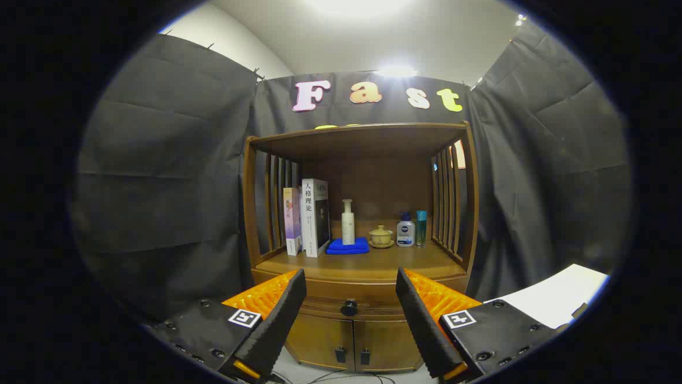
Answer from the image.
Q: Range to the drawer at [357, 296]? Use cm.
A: Roughly 36.9 cm from the viewpoint.
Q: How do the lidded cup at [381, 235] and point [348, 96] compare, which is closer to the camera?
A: The lidded cup at [381, 235] is nearer the lens.
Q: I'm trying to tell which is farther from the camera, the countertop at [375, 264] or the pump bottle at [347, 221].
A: The farther one is the pump bottle.
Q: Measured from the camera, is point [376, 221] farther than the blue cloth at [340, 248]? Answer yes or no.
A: yes
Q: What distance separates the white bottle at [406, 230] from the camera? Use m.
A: The depth is 0.600 m.
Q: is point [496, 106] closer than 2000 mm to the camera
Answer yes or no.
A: yes
